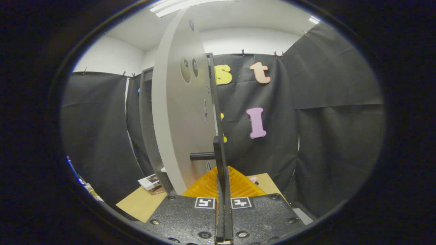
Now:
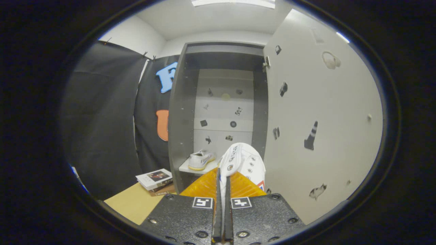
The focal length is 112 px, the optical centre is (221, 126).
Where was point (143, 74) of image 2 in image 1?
[127, 93]
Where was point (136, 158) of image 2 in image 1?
[138, 166]
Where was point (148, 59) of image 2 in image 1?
[128, 77]
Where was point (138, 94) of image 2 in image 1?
[127, 112]
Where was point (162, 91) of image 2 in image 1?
hidden
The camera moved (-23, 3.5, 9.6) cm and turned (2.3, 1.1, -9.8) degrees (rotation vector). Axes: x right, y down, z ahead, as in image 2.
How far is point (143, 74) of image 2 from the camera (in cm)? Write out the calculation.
In image 1: (127, 93)
Lens distortion: too large to triangulate
Estimated depth ≈ 84.5 cm
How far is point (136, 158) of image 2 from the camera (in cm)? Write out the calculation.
In image 1: (138, 166)
Lens distortion: too large to triangulate
Estimated depth ≈ 83.6 cm
